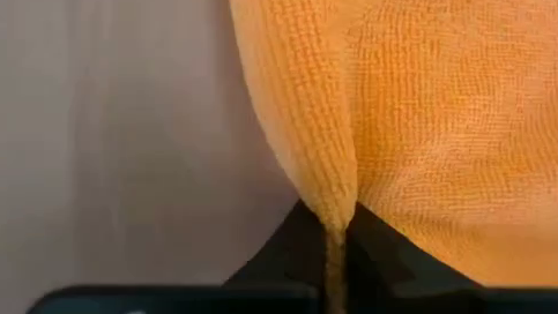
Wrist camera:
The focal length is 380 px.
Report the depth value at the spot at (399, 99).
1: 19.4 centimetres 2: 11.5 centimetres
2
Tell me the distance from the viewpoint to the spot at (114, 74).
1: 1.0 centimetres 2: 4.5 centimetres 3: 2.1 centimetres 4: 9.3 centimetres
4
Give the depth of the spot at (176, 192) relative to the camera.
1: 9.9 centimetres 2: 4.7 centimetres
1
What's the depth to the spot at (200, 28)?
1: 10.0 centimetres 2: 17.3 centimetres 3: 5.7 centimetres 4: 3.3 centimetres
1
How far is the spot at (284, 52) from me, looking through this camera?
1: 19.2 centimetres 2: 9.3 centimetres
2
What depth does the camera see the spot at (315, 62) at?
1: 5.8 centimetres 2: 9.4 centimetres
2
